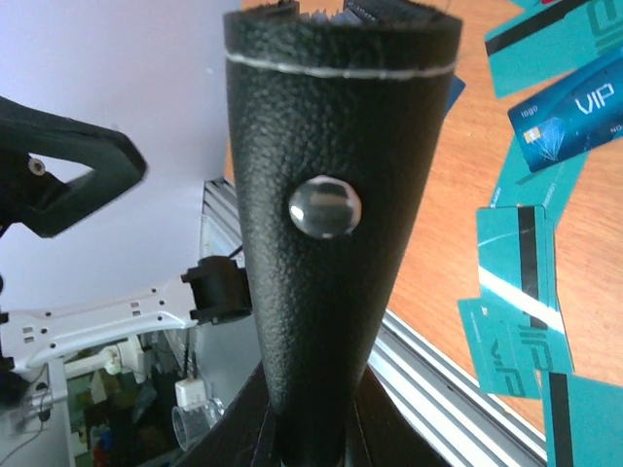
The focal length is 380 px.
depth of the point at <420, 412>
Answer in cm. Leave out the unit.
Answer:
40.2
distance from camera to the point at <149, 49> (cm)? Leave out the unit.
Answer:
62.0
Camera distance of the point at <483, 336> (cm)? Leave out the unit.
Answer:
33.4
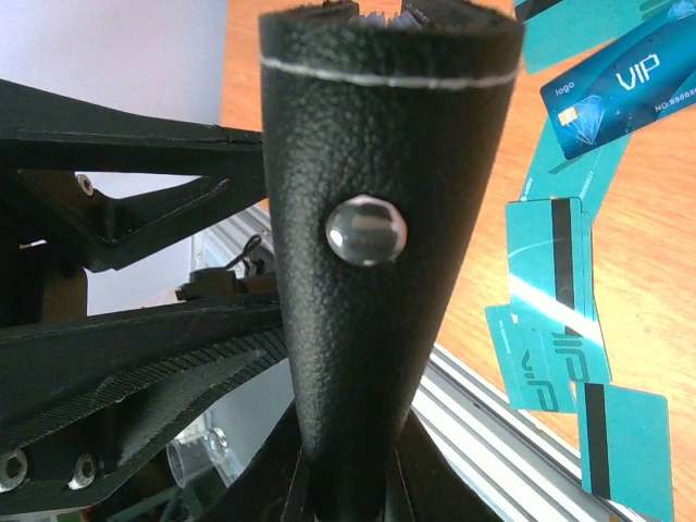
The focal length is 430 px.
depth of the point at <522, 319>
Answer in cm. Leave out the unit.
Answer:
32.6
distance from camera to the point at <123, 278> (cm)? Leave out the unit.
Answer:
75.1
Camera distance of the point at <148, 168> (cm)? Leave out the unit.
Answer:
10.4
